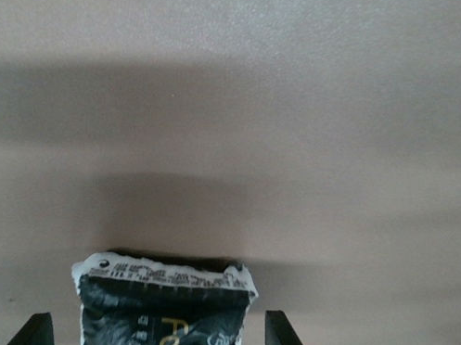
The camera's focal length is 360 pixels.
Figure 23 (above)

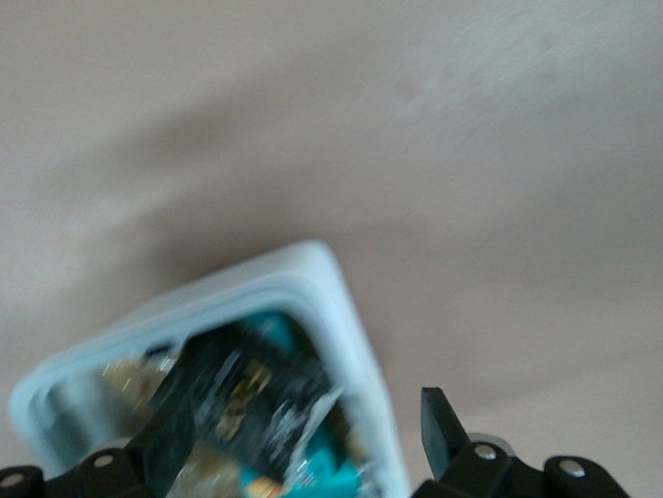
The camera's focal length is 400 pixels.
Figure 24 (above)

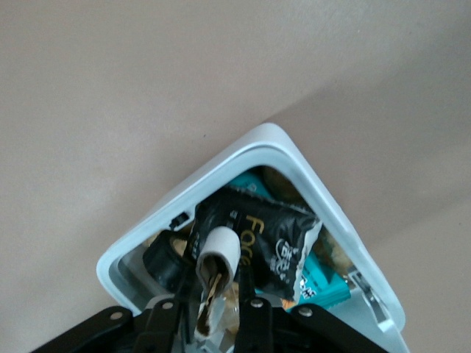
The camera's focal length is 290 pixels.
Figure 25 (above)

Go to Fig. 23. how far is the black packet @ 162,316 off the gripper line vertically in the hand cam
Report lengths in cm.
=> Offset is 1.0 centimeters up.
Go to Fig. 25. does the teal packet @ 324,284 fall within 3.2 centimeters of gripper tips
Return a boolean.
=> false
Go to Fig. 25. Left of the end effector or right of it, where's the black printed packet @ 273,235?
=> It's right for the black printed packet @ 273,235.
